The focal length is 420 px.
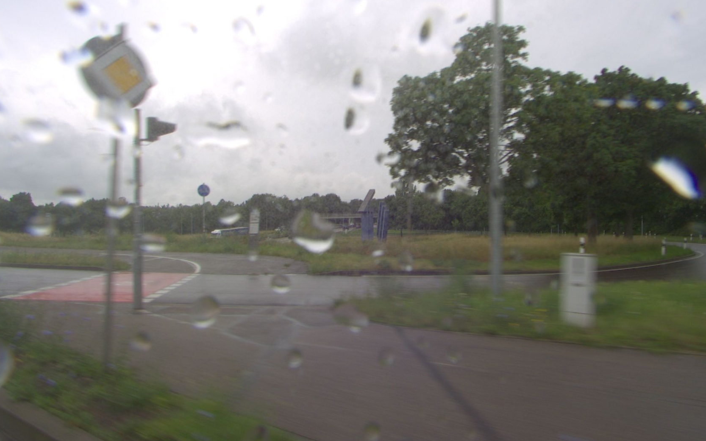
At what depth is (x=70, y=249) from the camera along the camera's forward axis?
2115 cm

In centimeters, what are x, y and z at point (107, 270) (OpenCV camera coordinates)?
(-877, 171, 1511)

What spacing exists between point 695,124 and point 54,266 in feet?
99.3

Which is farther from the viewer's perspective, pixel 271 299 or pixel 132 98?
pixel 271 299

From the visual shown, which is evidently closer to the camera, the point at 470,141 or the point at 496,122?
the point at 496,122

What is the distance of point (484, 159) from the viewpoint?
19751 mm

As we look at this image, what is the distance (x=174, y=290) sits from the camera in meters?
10.4

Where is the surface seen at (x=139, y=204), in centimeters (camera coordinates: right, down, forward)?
(-391, -29, 772)

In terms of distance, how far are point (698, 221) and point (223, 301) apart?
96.1 meters

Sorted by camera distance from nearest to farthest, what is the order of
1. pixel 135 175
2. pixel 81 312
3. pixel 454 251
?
pixel 81 312
pixel 135 175
pixel 454 251

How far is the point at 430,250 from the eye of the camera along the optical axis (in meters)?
19.0

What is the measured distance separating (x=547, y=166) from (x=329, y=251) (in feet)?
41.2

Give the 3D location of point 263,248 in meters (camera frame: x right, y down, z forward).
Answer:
(-4.34, 1.31, 20.46)

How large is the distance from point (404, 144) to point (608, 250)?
13385 millimetres

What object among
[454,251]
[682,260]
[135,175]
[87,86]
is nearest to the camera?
[87,86]

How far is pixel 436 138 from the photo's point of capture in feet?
59.0

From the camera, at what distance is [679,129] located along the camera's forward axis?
21310 mm

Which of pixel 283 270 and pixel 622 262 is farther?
pixel 622 262

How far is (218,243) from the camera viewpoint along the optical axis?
22025mm

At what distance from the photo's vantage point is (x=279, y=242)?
23.5 m

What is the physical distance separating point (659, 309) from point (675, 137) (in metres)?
26.6

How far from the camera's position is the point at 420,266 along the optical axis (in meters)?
15.4

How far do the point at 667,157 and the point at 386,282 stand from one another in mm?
21870
